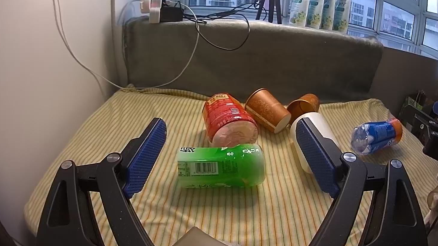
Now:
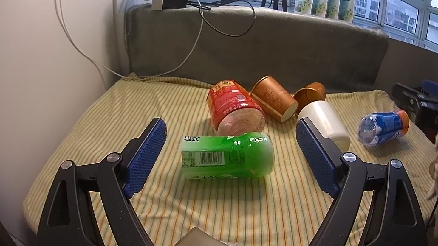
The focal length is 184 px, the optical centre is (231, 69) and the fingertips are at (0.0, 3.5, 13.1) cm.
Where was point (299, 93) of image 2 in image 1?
[292, 105]
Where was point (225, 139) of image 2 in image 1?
[219, 150]
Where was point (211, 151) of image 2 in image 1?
[206, 161]
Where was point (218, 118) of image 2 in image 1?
[213, 130]
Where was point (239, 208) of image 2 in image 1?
[232, 215]
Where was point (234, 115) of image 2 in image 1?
[228, 127]
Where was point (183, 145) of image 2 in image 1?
[179, 155]
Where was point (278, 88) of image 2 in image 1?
[271, 100]
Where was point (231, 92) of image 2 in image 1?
[225, 105]
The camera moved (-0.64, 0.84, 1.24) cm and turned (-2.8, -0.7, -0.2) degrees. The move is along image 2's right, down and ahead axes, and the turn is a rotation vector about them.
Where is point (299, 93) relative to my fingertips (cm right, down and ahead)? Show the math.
Same point in image 1: (292, 105)
Lens distortion: small
With the camera's turn undone = (292, 105) rotated by (2.8, 0.7, 0.2) degrees = (294, 96)
Shift in x = 294 − 299 = -5 px, too small to triangulate
Depth ≈ 36.0 cm
Right of the camera ≈ 14.0 cm
Down from the camera ≈ 4.9 cm
From the fingertips = (right, down, depth) − fingertips = (14.0, 4.9, 36.0) − (0.0, 3.5, 13.1) = (14.0, 1.4, 22.9) cm
Between the fingers? no
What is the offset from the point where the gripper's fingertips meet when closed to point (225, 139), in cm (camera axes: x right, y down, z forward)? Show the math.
Same point in image 1: (219, 150)
Lens distortion: small
With the camera's turn undone = (219, 150) rotated by (2.8, 0.7, 0.2) degrees = (221, 139)
Shift in x = 221 − 225 = -4 px, too small to triangulate
Depth ≈ 22.7 cm
Right of the camera ≈ -0.8 cm
Down from the camera ≈ 9.1 cm
From the fingertips = (right, down, depth) − fingertips = (-0.8, 9.1, 22.7) − (0.0, 3.5, 13.1) = (-0.8, 5.6, 9.6) cm
Between the fingers? no
